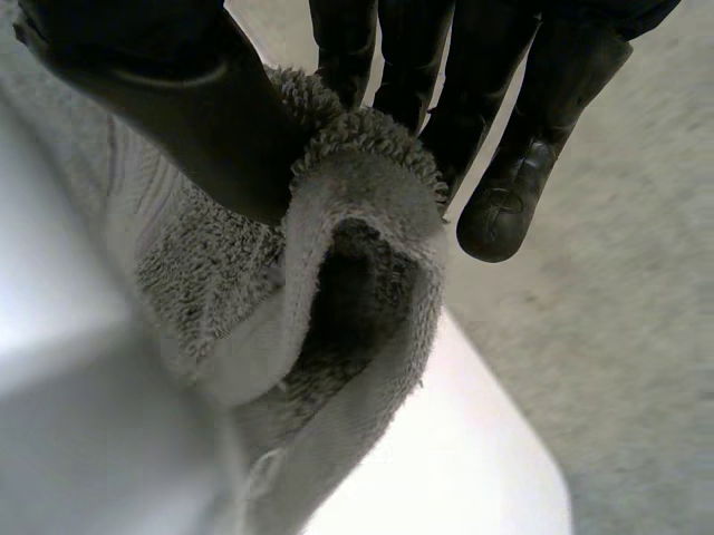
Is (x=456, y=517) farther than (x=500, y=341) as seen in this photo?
No

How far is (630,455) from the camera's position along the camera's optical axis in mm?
580

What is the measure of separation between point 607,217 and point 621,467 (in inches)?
13.32

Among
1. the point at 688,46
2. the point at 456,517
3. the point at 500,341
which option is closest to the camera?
the point at 456,517

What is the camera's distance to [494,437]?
0.50m

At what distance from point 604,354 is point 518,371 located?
112mm

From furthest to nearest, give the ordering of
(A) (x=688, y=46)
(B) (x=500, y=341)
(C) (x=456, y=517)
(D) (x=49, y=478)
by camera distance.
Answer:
(B) (x=500, y=341) > (A) (x=688, y=46) > (C) (x=456, y=517) > (D) (x=49, y=478)

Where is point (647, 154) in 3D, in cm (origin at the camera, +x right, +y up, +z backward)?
(34.9, 13.0, -51.6)

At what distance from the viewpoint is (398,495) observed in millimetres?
313

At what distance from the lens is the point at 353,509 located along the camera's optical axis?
27.3cm

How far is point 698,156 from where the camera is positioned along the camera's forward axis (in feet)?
1.63

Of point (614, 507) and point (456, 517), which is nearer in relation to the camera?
point (456, 517)

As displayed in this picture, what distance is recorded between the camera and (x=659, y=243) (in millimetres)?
526

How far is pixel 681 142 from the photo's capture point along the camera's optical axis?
19.74 inches

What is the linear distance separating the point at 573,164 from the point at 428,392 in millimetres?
343

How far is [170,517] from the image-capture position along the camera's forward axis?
191 millimetres

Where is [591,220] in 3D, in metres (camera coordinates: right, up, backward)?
(0.302, 0.055, -0.553)

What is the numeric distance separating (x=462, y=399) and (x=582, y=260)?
9.60 inches

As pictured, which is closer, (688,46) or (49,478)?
(49,478)

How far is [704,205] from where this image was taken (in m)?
0.50

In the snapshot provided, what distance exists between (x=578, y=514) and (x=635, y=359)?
0.802ft

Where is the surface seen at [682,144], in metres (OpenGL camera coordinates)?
(0.379, 0.138, -0.501)

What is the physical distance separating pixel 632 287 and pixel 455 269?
22.1cm
